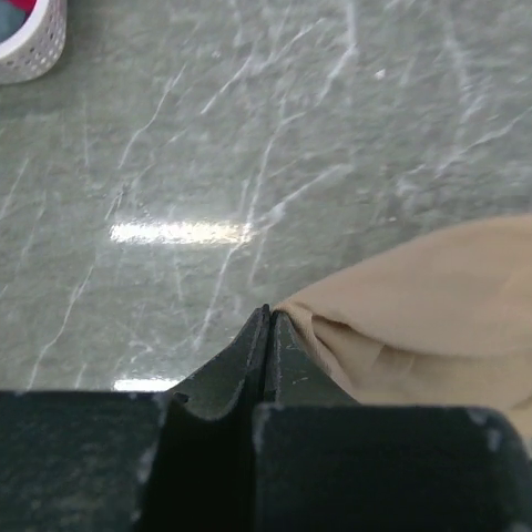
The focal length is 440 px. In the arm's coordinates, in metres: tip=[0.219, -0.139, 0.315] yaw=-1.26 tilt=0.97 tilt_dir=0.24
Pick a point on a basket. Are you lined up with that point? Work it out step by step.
Basket: at (31, 50)
Spot straight below the gripper: (253, 310)
Error right in the image ≈ -0.209 m
Error up in the image ≈ 0.233 m
Image right, in the arm's axes = (cos(yaw), sin(yaw)) = (cos(-1.26), sin(-1.26)) = (0.306, -0.952)
Image up, in the arm's axes = (-sin(yaw), cos(yaw)) = (0.952, 0.306)
Move = error right × image right + error up × image up = -0.209 × (0.306, -0.952) + 0.233 × (0.952, 0.306) = (0.158, 0.270) m
New position = tip + move = (0.219, -0.139) + (0.158, 0.270) = (0.377, 0.131) m
Distance to move = √(0.158² + 0.270²) = 0.313 m
Lined up (within 0.02 m)? 0.313 ≥ 0.02, so no
